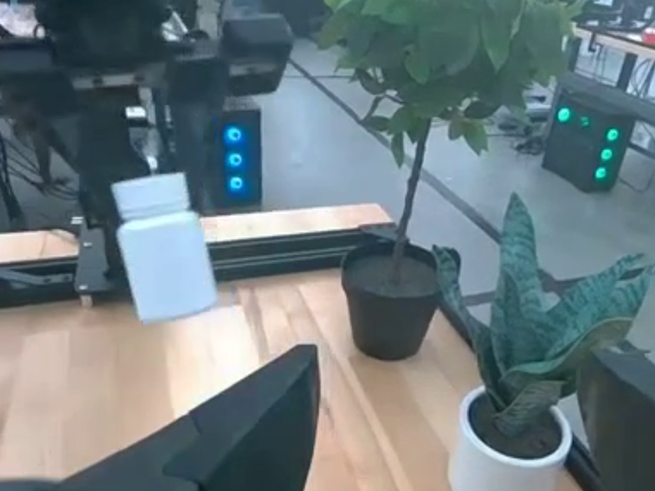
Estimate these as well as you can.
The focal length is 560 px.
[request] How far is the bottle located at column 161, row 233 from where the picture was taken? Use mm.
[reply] 268 mm
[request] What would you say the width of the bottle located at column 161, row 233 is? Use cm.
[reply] 3.8 cm
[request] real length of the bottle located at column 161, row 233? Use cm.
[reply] 6.9 cm
